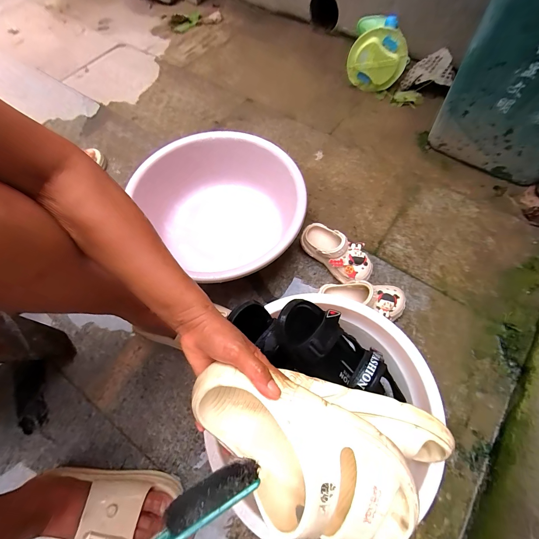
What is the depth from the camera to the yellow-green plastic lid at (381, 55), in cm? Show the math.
Edges: (377, 27), (377, 92)
Actual size across the view ≈ 19.9 cm
Apparent size = 92 − 27 = 65 px
Focal length ≈ 280 px
Distance from the camera = focal length × actual size / apparent size = 280 × 19.9 / 65 = 85.7 cm
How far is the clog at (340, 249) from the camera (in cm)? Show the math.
Edges: (301, 235), (372, 272)
Actual size across the view ≈ 18.0 cm
Apparent size = √((372 − 301)² + (272 − 235)²) = 80 px
Distance from the camera = focal length × actual size / apparent size = 280 × 18.0 / 80 = 63.0 cm
